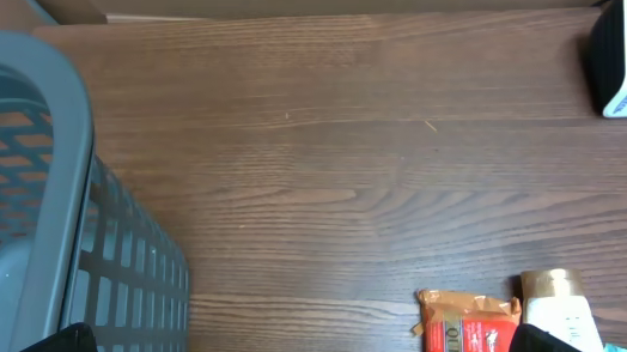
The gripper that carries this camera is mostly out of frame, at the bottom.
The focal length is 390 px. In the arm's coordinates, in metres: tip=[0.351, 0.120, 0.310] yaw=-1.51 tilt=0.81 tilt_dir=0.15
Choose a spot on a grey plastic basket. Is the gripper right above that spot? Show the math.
Grey plastic basket: at (43, 254)
Spot straight below the gripper: (321, 348)
Offset right in the image ≈ -0.100 m
Offset up in the image ≈ 0.032 m
Image right, in the arm's axes = (cos(yaw), sin(yaw)) = (cos(-1.51), sin(-1.51)) = (0.061, -0.998)
Image up, in the arm's axes = (-sin(yaw), cos(yaw)) = (0.998, 0.061)
Move = offset right × image right + offset up × image up = -0.100 × (0.061, -0.998) + 0.032 × (0.998, 0.061) = (0.026, 0.102) m
New position = tip + move = (0.351, 0.120) + (0.026, 0.102) = (0.377, 0.222) m
Length of the move = √(0.026² + 0.102²) = 0.105 m
Lined up (within 0.02 m)? 0.105 ≥ 0.02, so no
